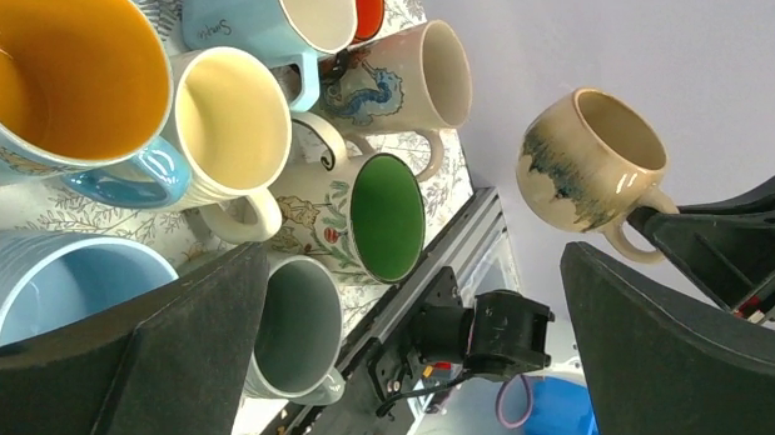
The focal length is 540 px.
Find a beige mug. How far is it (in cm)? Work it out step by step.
Position in the image: (590, 169)
Edge pixels: (525, 136), (670, 198)
Span in the image = √((670 − 525)² + (198 − 136)²) = 158 px
Real span ≈ 11.0 cm
Depth = focal length × real span / span in the image = 540 × 11.0 / 158 = 37.6 cm
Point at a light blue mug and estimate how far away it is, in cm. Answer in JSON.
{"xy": [269, 4], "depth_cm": 33.4}
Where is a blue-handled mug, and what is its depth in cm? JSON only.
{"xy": [34, 78], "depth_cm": 29.1}
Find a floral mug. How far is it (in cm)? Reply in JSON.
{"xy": [347, 198], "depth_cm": 37.7}
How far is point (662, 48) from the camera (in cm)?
68.1
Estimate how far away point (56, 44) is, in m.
0.265
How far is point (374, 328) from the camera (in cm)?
56.9
